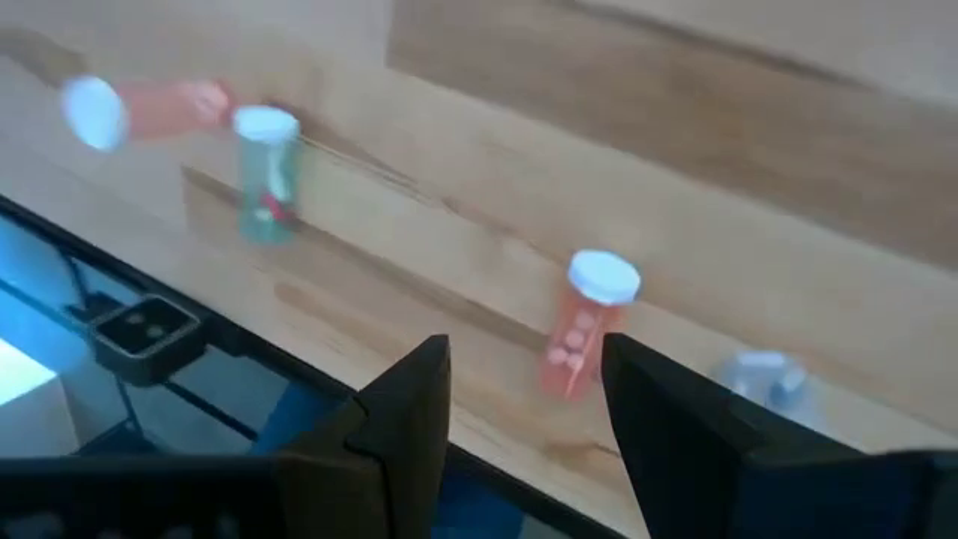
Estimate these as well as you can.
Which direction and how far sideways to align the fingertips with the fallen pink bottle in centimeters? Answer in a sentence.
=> The left/right gap between the gripper fingers and the fallen pink bottle measures 15.1 cm left.
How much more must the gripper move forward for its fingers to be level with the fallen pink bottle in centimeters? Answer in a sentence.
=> Projected onto the approach axis, the distance from the fingertips to the fallen pink bottle comes to 12.5 cm.
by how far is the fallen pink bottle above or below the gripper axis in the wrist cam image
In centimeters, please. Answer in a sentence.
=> Measured in the wrist cam image, the fallen pink bottle's vertical distance from the end effector's aim line is 4.7 cm up.
